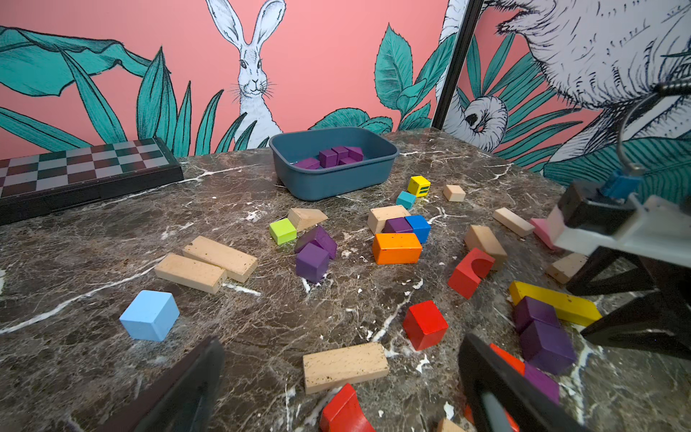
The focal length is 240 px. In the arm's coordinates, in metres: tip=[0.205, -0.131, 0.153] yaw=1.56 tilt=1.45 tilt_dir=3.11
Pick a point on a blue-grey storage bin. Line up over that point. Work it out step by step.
Blue-grey storage bin: pixel (332, 184)
Spot straight below the gripper: below the picture
Gap right in the picture: about 0.000 m
Gap up in the picture: about 0.328 m
Picture right, in the arm's axes = (cos(yaw), sin(yaw)) = (cos(1.56), sin(1.56)) = (0.011, 1.000)
Picture up, in the arm's axes = (-sin(yaw), cos(yaw)) = (-1.000, 0.011)
Move = gap right * picture right + gap up * picture up = 0.000 * (0.011, 1.000) + 0.328 * (-1.000, 0.011) = (-0.328, 0.004) m
Goal = tip + move = (0.205, -0.131) + (-0.328, 0.004) = (-0.123, -0.127) m
Distance to move = sqrt((-0.328)^2 + 0.004^2) = 0.328 m
Lined up already (within 0.02 m)? 0.328 >= 0.02, so no
